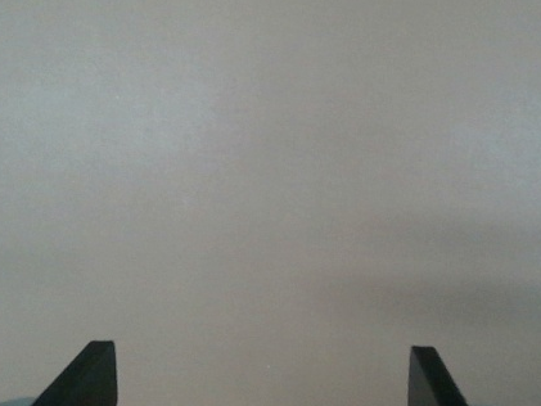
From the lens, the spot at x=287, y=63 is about 552 mm away.
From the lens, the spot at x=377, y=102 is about 551 mm away.
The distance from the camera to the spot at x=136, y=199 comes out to 570 mm.
